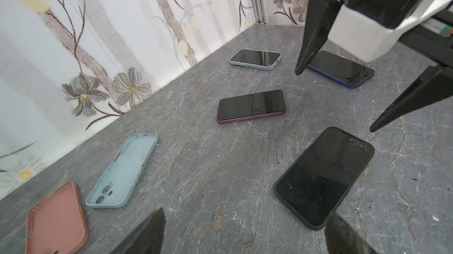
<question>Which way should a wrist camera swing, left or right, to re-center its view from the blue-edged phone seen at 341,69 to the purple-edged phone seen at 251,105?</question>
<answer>left</answer>
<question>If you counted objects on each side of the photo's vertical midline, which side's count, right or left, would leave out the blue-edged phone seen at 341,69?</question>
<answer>left</answer>
